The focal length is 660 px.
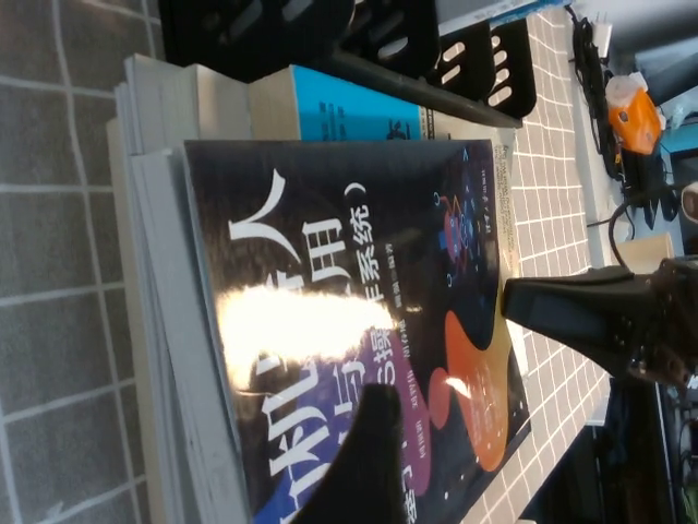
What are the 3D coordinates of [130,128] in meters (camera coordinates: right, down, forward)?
(-0.079, -0.053, 0.244)

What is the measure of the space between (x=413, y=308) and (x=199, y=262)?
13.2 centimetres

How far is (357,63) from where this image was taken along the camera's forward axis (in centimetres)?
28.9

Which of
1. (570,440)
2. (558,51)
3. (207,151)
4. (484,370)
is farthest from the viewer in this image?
(558,51)

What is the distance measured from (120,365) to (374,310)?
4.20 inches

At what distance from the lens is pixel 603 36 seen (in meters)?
1.134

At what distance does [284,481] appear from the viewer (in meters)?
0.210

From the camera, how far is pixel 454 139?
0.393m

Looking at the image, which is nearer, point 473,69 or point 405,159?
point 405,159

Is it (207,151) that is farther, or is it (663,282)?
(663,282)

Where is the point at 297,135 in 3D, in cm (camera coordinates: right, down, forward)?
(-1.9, -5.4, 26.3)

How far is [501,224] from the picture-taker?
0.419m

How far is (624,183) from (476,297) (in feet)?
3.314

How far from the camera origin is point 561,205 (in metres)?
0.898

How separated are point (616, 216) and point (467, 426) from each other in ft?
3.130

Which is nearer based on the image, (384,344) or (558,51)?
(384,344)

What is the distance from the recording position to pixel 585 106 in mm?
1089

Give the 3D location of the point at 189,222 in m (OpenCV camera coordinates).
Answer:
(-0.046, -0.014, 0.195)

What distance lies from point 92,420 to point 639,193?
4.161 feet

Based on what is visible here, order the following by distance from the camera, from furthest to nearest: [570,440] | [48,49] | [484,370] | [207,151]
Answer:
1. [570,440]
2. [484,370]
3. [48,49]
4. [207,151]

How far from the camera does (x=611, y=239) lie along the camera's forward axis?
1.104 meters

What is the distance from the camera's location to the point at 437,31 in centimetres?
33.9

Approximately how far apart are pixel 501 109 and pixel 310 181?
0.290 m
